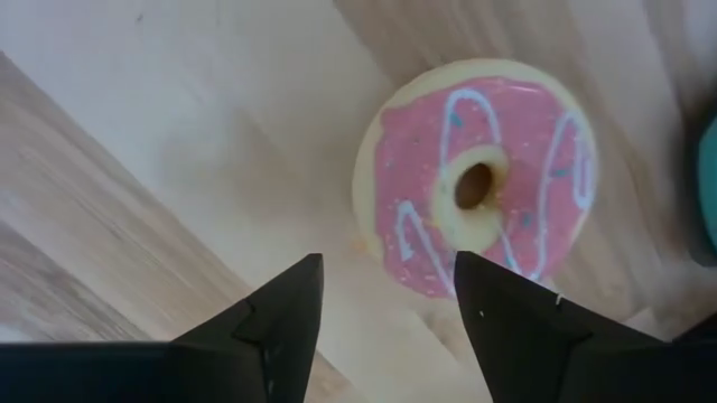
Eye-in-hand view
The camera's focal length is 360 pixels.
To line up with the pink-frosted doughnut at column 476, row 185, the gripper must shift right.
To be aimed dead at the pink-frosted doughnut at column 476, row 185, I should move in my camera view up.
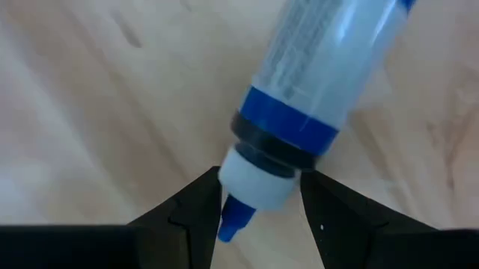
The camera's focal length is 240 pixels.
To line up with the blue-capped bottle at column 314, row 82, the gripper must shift right.
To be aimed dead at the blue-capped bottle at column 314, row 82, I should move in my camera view up.
